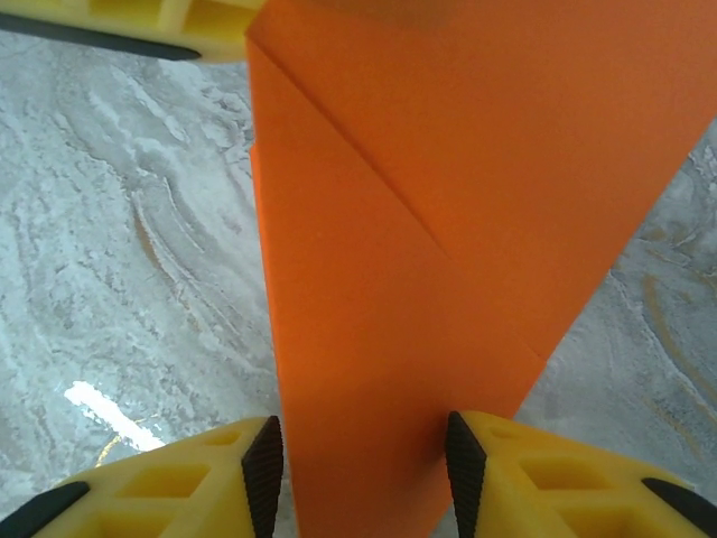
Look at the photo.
pixel (187, 288) distance to camera (millimeters) = 115
pixel (170, 91) compared to pixel (471, 348), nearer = pixel (471, 348)
direct distance pixel (695, 340)–pixel (39, 318) (millimeters) = 168
distance camera to pixel (22, 138) (millimeters) = 125
pixel (695, 340) depth (from camera) (millimeters) = 105
pixel (215, 390) distance from lens (millimeters) = 111
camera-to-pixel (39, 318) distance (millimeters) = 117
pixel (22, 138) → pixel (471, 348) length (millimeters) = 138
